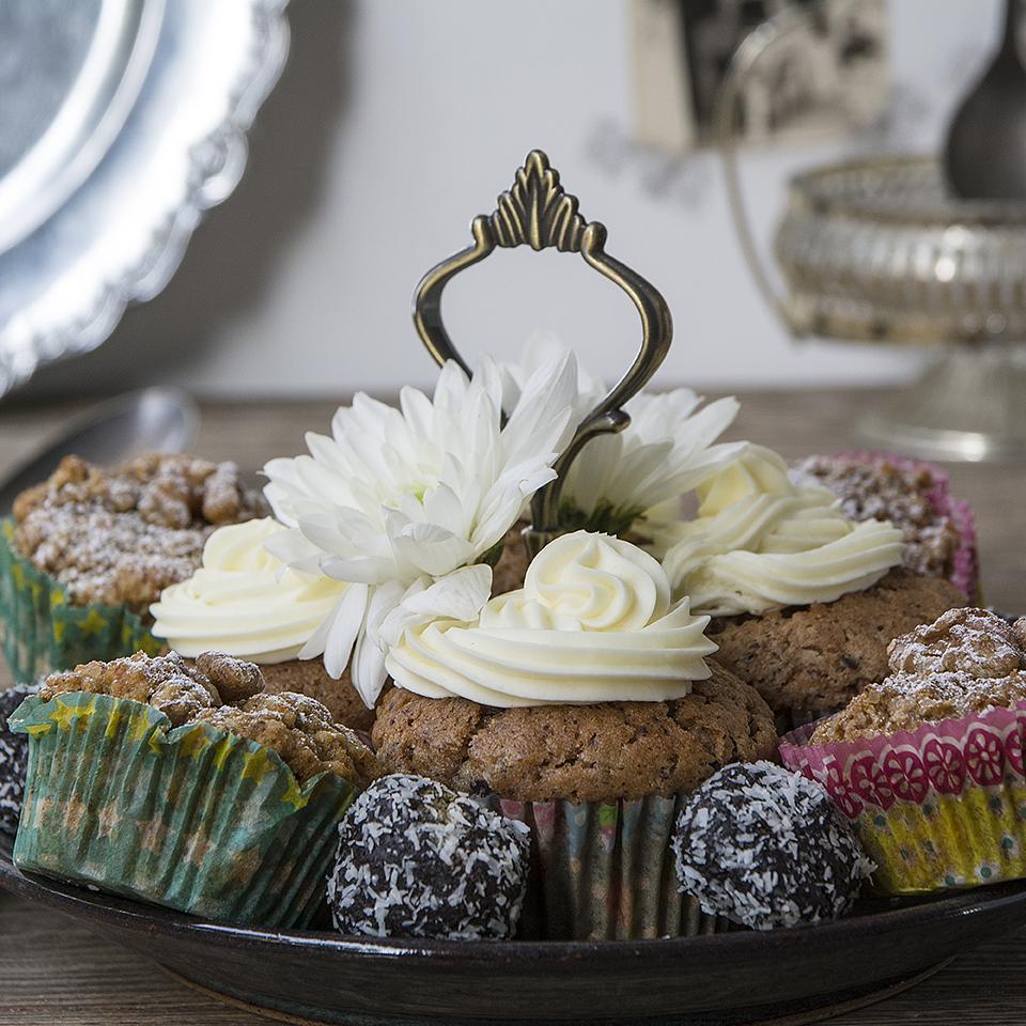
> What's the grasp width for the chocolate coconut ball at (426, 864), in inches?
1.3 in
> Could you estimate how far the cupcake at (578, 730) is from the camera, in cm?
44.7 cm
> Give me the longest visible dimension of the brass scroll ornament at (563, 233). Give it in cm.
7.7 cm
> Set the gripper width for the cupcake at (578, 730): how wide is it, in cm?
7.7 cm
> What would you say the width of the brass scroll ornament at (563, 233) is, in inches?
1.9 in
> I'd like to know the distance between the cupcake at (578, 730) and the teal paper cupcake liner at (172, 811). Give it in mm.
78 mm
